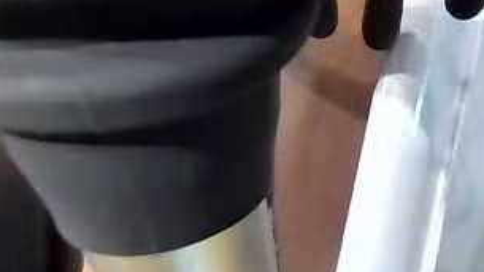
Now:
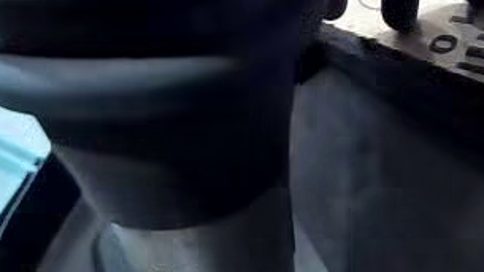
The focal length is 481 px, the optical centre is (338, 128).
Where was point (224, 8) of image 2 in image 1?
on the gripper
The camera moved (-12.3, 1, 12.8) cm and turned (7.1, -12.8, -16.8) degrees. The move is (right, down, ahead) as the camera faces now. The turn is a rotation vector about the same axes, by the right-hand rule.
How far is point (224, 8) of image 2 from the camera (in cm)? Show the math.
In image 1: it moves with the camera, so can't triangulate
Depth ~ 4.9 cm
